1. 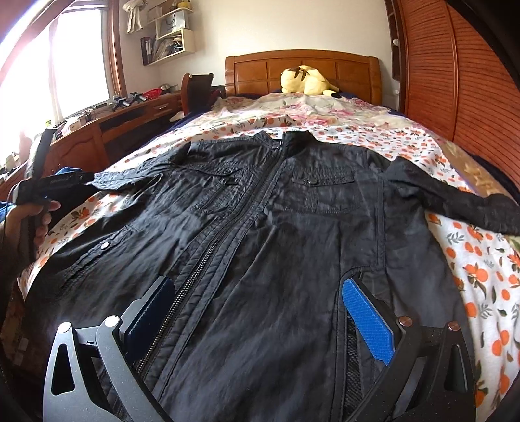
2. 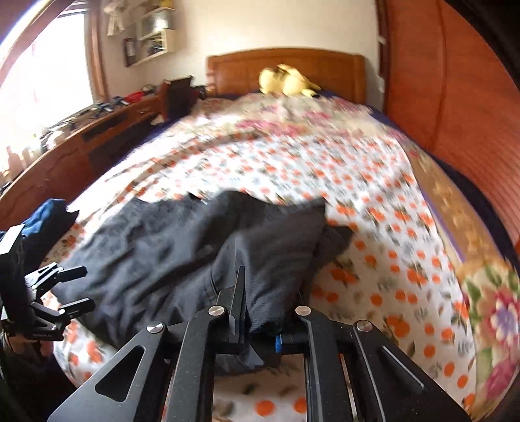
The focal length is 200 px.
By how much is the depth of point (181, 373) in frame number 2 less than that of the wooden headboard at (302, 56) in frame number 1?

124 centimetres.

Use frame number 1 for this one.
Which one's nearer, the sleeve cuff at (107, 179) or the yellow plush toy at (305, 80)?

The sleeve cuff.

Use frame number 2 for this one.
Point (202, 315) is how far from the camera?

7 centimetres.

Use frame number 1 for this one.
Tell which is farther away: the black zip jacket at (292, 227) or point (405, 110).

Point (405, 110).

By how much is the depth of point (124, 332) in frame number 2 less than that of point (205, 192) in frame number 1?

14 centimetres.

